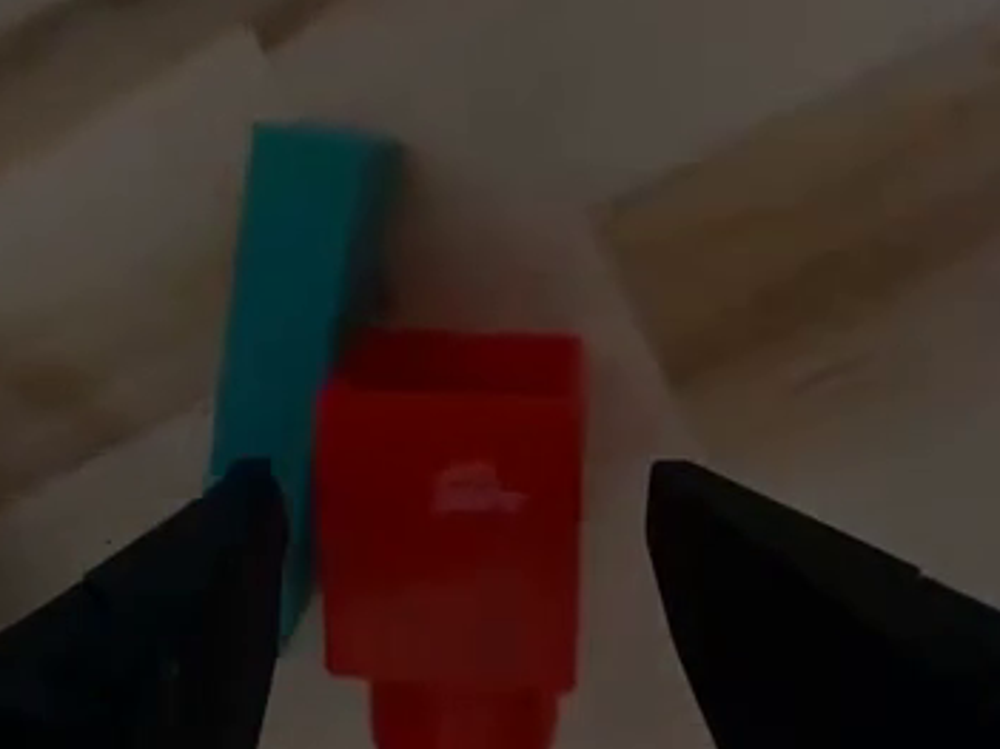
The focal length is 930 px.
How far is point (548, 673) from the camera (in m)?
0.113
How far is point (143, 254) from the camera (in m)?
0.143
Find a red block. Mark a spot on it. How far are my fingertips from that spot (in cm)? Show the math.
Where the fingertips would meet: pixel (477, 497), depth ≈ 11.0 cm
Red block: pixel (451, 408), depth ≈ 10.6 cm
Forward = object depth - fingertip depth = 10.6 - 11.0 = -0.4 cm
Right of the fingertips ≈ -0.3 cm
Down from the fingertips ≈ -1.1 cm
Total distance = √(forward² + right² + down²) = √((-0.4)² + (-0.3)² + (-1.1)²) = 1.2 cm
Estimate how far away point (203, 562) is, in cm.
7.4
